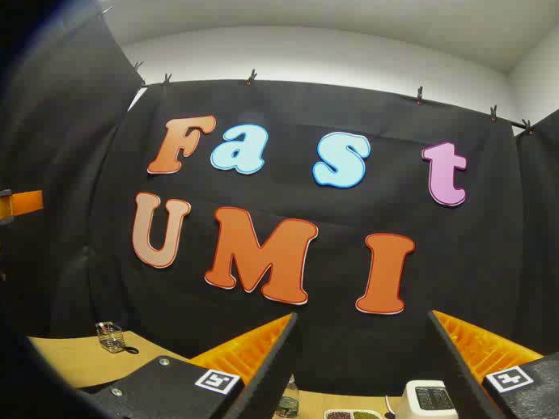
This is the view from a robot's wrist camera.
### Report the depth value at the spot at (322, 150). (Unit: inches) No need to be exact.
around 35 inches

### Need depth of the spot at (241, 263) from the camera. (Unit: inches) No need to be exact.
around 33 inches

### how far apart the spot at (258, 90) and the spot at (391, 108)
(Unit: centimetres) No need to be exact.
around 58 centimetres

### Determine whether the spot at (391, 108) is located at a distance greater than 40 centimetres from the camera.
yes

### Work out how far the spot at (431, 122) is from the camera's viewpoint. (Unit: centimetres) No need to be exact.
around 85 centimetres

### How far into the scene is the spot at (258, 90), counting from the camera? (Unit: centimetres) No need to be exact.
around 103 centimetres

